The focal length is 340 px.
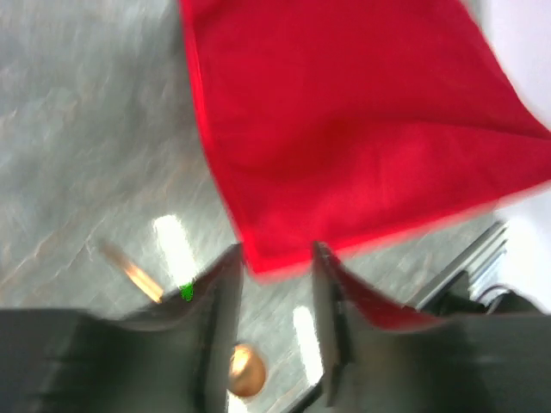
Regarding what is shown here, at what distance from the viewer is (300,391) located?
412 mm

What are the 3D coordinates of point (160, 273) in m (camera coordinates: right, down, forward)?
(-0.104, 0.057, 0.293)

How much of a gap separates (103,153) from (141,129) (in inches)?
1.40

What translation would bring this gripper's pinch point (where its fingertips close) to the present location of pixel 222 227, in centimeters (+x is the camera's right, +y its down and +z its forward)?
(-5.4, 0.0, 17.7)

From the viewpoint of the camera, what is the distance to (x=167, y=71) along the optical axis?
0.925 feet

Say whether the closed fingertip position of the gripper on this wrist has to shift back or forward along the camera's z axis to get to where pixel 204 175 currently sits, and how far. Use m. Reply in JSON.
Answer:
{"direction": "forward", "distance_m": 0.162}

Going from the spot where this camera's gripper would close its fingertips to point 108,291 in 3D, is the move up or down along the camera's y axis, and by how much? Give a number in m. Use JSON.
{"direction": "down", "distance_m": 0.048}

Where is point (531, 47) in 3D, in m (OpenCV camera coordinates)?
(0.463, -0.296, 0.616)

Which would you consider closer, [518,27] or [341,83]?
[341,83]

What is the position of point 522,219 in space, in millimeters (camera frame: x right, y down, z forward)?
(537, 26, 741)

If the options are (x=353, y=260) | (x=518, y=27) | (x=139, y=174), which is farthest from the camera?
(x=518, y=27)

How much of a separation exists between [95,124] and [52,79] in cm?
3.9

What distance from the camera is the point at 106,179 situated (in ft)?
0.854

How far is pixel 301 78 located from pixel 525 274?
76.7 cm

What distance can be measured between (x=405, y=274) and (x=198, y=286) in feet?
1.625

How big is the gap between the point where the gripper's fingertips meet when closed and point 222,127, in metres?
0.184

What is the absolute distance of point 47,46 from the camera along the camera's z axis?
23.1 cm

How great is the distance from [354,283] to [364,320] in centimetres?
2.9

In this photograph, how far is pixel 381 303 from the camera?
3.22 inches

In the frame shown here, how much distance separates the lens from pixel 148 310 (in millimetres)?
78

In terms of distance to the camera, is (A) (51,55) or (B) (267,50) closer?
(A) (51,55)

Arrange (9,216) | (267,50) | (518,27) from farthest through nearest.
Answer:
(518,27) > (267,50) > (9,216)

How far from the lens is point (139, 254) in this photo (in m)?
0.280

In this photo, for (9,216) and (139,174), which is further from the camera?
(139,174)

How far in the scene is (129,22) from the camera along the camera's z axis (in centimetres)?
26.1

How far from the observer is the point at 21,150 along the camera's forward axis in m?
0.227

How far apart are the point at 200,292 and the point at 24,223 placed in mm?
211
